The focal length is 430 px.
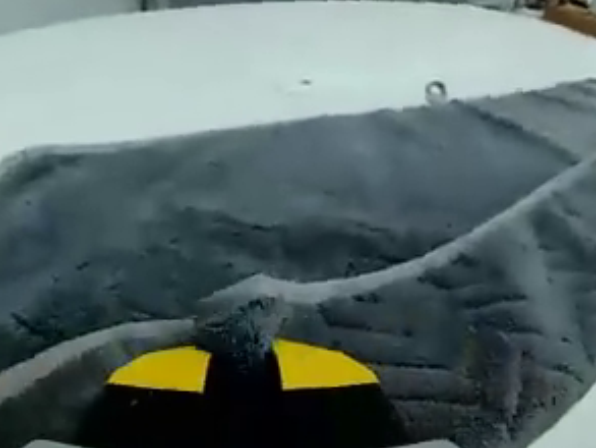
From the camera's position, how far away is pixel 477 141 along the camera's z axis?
0.28 meters

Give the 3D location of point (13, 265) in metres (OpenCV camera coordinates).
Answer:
(-0.117, 0.022, 0.152)

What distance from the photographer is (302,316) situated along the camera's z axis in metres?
0.15

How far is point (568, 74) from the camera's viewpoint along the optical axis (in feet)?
1.67

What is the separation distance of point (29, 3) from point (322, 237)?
97.85 inches

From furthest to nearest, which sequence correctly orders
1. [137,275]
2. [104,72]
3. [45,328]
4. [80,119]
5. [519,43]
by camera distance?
[519,43], [104,72], [80,119], [137,275], [45,328]

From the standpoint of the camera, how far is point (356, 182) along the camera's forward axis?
0.750 feet

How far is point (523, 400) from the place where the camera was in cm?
11.9

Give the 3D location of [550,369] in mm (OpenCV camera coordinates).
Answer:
(90, 54, 128)

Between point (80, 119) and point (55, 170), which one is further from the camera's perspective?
point (80, 119)

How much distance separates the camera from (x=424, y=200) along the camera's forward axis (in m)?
0.22

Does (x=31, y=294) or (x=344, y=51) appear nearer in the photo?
(x=31, y=294)

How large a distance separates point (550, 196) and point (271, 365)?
196mm

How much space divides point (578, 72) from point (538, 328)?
0.58 m

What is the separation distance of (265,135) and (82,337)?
18.1 centimetres

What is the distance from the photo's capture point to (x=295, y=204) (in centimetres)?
20.7

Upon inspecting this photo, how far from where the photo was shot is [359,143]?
270mm

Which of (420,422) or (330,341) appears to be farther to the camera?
(330,341)

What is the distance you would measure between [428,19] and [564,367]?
0.84 m

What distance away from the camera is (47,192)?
0.645ft

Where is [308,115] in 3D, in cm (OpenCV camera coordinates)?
(0.9, -8.3, 32.4)

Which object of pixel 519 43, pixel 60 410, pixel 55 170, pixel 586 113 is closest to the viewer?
pixel 60 410

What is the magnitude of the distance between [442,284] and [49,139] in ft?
0.89
